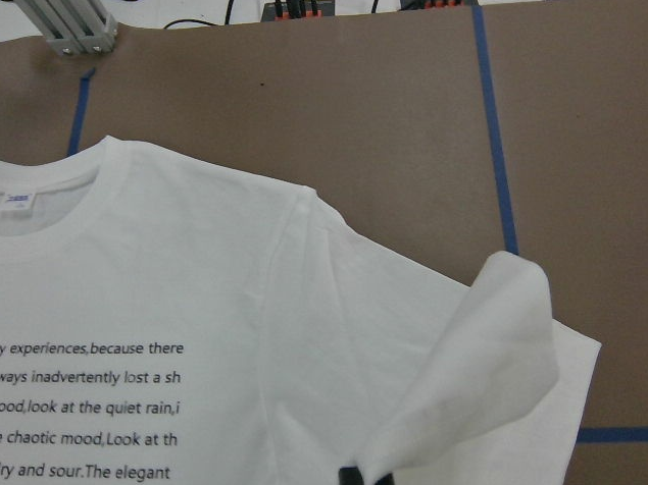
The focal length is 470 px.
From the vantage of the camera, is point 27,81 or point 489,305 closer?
point 489,305

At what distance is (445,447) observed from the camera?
0.238 metres

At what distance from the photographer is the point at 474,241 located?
1.316 ft

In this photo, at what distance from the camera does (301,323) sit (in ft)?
1.261

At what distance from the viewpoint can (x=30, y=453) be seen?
360 mm

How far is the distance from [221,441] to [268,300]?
0.371 ft

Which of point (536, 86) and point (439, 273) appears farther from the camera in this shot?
point (536, 86)

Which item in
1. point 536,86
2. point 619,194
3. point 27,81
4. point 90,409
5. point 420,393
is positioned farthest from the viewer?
point 27,81

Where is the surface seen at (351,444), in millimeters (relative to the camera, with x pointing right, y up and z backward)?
(20, -150, -350)

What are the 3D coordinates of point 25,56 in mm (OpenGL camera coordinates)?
(-321, 200, -504)

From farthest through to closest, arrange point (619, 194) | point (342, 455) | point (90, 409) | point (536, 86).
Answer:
point (536, 86) > point (619, 194) > point (90, 409) > point (342, 455)

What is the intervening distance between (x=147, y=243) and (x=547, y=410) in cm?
34.7

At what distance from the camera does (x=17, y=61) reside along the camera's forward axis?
0.502 meters

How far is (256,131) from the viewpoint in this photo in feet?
1.488

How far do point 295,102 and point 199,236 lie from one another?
0.162m

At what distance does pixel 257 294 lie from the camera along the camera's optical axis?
39.5cm

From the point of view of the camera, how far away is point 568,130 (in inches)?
17.02

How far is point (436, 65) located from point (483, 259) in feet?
0.670

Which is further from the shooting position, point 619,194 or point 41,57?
point 41,57

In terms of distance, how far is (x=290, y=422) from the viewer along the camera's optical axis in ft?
1.174

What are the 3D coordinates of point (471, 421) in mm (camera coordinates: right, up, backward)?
(79, -96, -254)

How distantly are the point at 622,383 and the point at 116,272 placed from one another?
0.417 m

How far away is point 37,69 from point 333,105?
318 millimetres
